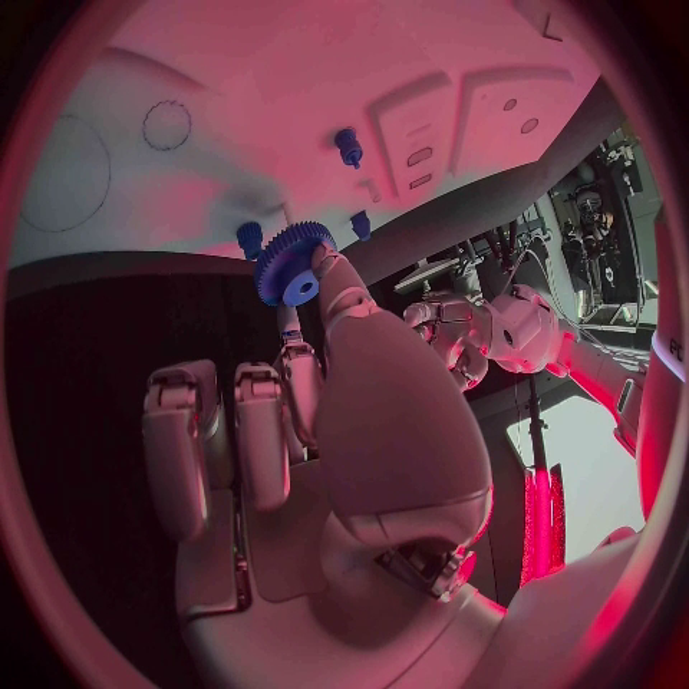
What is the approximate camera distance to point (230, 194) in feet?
0.335

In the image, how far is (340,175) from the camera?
0.436 ft

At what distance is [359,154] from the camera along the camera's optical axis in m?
0.100

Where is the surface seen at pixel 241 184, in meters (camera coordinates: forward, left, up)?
(0.100, 0.064, 0.084)

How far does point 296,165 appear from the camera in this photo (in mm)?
108

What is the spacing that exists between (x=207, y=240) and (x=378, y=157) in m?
0.149

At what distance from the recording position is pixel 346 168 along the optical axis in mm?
127

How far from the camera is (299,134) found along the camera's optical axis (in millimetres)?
85

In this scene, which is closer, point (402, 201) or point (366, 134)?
point (366, 134)

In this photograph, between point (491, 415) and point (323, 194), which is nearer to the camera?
point (323, 194)

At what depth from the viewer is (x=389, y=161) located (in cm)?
12.3

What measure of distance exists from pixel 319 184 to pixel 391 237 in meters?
0.211

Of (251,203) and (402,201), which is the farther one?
(402,201)

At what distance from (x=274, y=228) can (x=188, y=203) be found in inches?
3.37

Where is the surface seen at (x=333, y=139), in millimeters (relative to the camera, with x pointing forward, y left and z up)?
(98, 4, 106)

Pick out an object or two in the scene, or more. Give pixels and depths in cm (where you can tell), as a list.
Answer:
- board stand small blue pegs (348, 145): 9.5 cm
- gear (293, 263)

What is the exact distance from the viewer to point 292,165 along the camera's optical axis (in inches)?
4.17

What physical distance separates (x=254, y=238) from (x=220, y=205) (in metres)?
0.039
